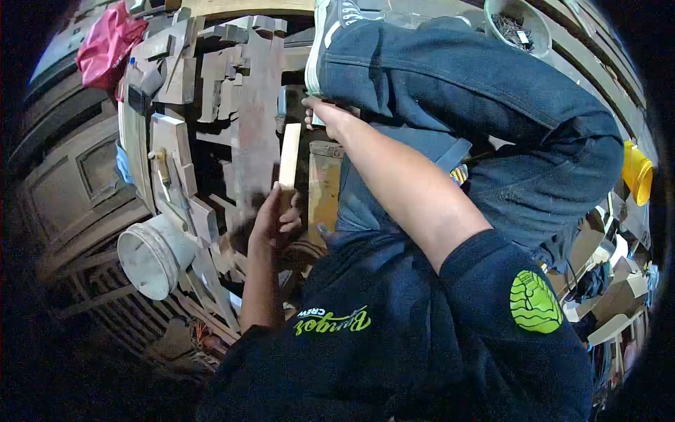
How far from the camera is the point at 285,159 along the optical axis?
0.39 metres

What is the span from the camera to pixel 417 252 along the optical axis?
0.24 meters

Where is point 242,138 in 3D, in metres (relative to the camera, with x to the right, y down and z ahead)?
(-0.301, -0.253, 0.630)

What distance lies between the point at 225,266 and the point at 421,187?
935 mm

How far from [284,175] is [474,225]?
1.070ft

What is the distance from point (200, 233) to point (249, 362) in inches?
16.59

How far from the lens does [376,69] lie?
229mm

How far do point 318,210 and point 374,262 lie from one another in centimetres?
36.6

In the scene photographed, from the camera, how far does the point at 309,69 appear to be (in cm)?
28.7

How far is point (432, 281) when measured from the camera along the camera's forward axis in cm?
20.8

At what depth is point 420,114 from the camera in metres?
0.26

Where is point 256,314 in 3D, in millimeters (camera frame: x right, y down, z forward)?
(-157, 198, 382)

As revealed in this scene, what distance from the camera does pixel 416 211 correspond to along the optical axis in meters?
0.23

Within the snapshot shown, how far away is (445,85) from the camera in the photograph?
0.20 metres

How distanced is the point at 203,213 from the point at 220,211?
0.934 ft

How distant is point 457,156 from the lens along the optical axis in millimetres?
271

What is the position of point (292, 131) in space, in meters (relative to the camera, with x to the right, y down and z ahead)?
(-0.079, -0.157, 0.375)
